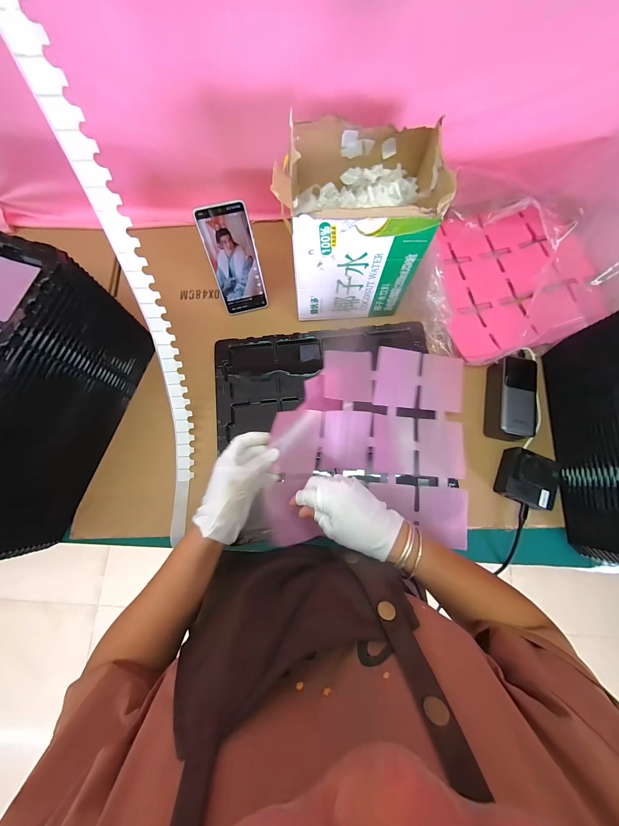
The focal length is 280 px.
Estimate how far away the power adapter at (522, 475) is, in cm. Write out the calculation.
Opposite edges: (497, 469), (558, 488)
True span across the view: about 10.0 cm
Span in pixels = sqrt((558 - 497)^2 + (488 - 469)^2) = 64 px
Depth = focal length * true span / span in pixels = 280 * 10.0 / 64 = 43.8 cm
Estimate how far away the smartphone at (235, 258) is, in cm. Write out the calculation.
Opposite edges: (217, 204), (245, 312)
True span across the view: about 18.6 cm
Span in pixels = sqrt((245 - 217)^2 + (312 - 204)^2) = 112 px
Depth = focal length * true span / span in pixels = 280 * 18.6 / 112 = 46.5 cm
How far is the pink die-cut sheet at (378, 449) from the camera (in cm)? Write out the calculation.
Opposite edges: (264, 492), (467, 492)
True span across the view: about 30.1 cm
Span in pixels = 467 - 264 = 203 px
Depth = focal length * true span / span in pixels = 280 * 30.1 / 203 = 41.5 cm
